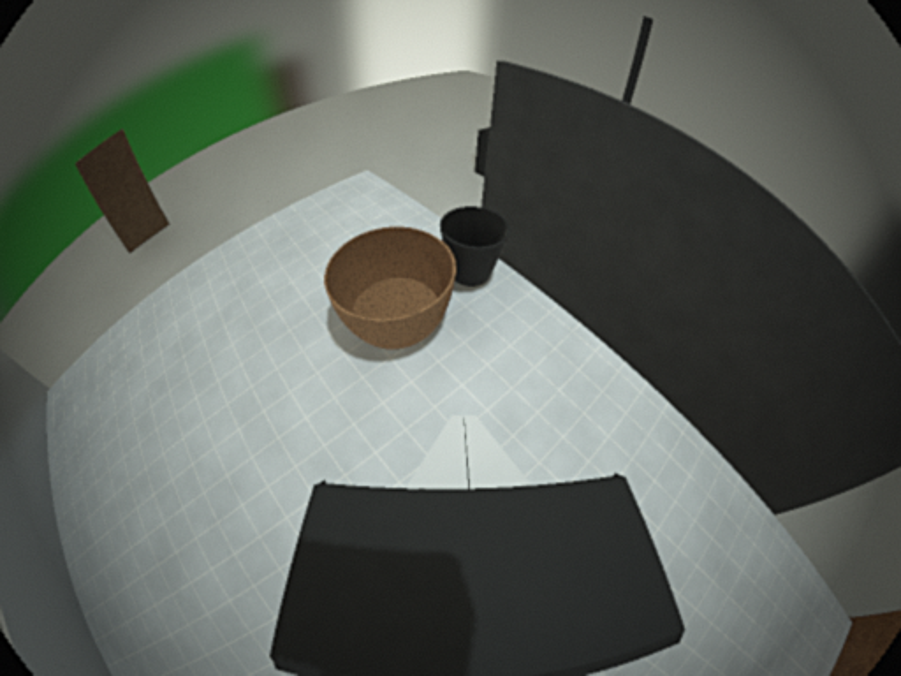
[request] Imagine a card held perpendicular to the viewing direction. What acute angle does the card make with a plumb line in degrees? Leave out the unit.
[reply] 57
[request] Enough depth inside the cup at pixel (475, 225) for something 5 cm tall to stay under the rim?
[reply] yes
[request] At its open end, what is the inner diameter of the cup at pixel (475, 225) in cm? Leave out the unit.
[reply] 7
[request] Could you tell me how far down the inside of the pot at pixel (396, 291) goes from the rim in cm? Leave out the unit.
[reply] 7
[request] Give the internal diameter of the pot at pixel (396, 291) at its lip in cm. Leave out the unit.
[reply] 13
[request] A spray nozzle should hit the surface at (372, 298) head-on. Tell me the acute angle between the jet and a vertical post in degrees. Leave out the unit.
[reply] 1
